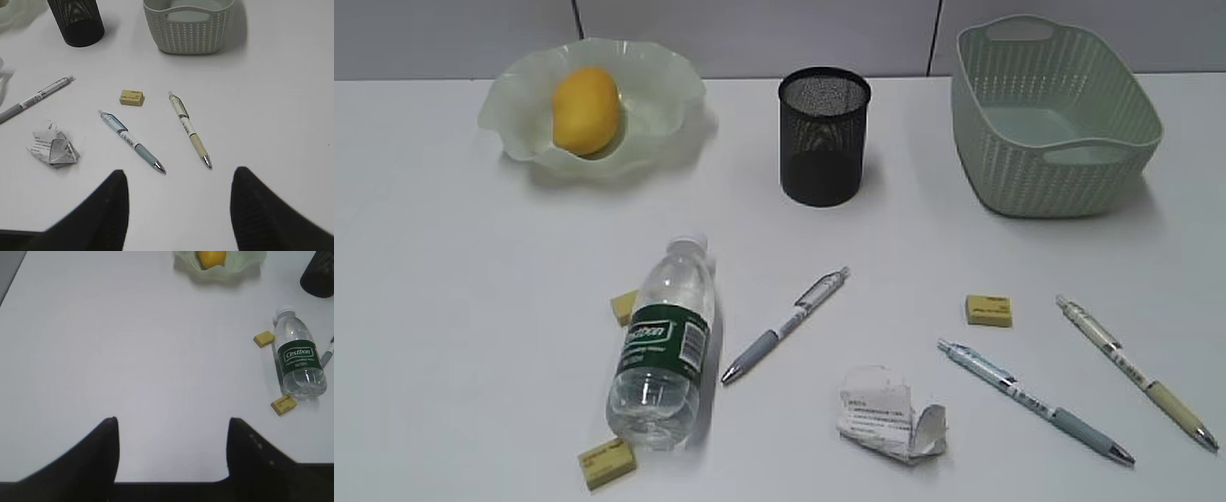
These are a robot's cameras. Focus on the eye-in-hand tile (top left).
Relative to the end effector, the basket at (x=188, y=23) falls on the right.
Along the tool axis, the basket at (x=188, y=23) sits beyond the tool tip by 38 cm.
